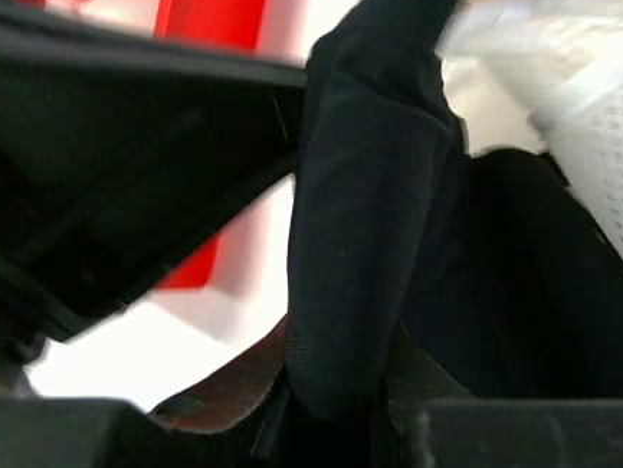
Guess how far the black bra at [354, 219] is from the lens.
a. 5.6 inches
b. 3.6 inches
Answer: b.
Range to the point at [23, 331]?
a. 5.1 inches
b. 3.6 inches
Answer: a.
I want to know how far the point at [553, 231] is from the point at [238, 85].
a. 5.4 inches
b. 3.3 inches
Answer: a.
Report the point-to-point distance between the point at [76, 71] and the black bra at [354, 219].
a. 2.6 inches
b. 1.1 inches
c. 1.7 inches
d. 0.7 inches
Answer: a.
For this image, determine the depth of the point at [553, 231].
a. 2.5 inches
b. 8.1 inches
c. 4.5 inches
Answer: b.
What distance is the point at [76, 71] from the camera at?
a. 9.5 inches
b. 4.6 inches
Answer: b.
From this vantage point, how far off is the point at [413, 137]?
a. 3.8 inches
b. 2.0 inches
Answer: a.
